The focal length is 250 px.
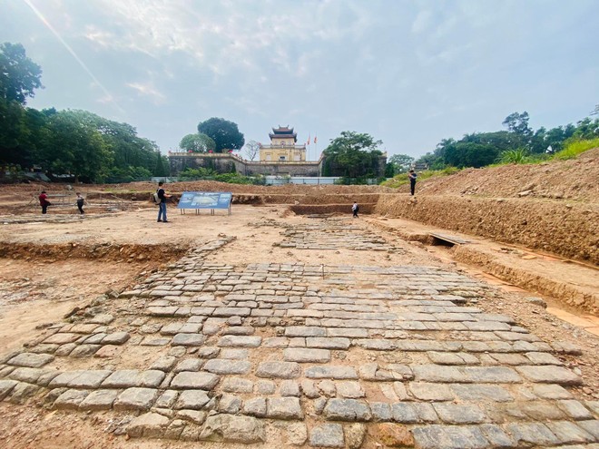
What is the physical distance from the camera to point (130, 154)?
39188 mm

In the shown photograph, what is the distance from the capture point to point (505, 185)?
30.9 feet

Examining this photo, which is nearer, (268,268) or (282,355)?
(282,355)

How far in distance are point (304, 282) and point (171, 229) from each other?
6468 millimetres

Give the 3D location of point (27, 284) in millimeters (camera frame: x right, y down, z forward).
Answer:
(-4852, 1069, 4391)

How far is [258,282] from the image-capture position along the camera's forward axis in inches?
150

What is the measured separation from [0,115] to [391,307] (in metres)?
31.3

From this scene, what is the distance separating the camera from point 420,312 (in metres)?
2.90

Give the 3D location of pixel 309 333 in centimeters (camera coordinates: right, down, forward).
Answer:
(10, 110, 249)

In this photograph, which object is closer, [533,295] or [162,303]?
[162,303]

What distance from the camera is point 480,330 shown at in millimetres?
2553

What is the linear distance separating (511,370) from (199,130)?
2338 inches

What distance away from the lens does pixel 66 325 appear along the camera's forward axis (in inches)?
103

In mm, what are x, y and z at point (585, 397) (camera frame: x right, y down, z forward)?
(2072, 1255, 1780)

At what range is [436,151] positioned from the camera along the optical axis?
6694 cm

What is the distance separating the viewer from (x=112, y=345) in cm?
229

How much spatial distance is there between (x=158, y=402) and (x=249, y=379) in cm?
62

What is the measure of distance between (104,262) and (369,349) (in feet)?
19.9

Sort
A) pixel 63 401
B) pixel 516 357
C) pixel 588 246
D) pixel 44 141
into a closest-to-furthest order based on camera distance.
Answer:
pixel 63 401 < pixel 516 357 < pixel 588 246 < pixel 44 141

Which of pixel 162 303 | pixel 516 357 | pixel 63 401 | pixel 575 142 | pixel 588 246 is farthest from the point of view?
pixel 575 142

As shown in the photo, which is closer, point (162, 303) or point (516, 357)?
point (516, 357)

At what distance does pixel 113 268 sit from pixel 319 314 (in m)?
4.85

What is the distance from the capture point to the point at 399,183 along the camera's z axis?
2306 centimetres
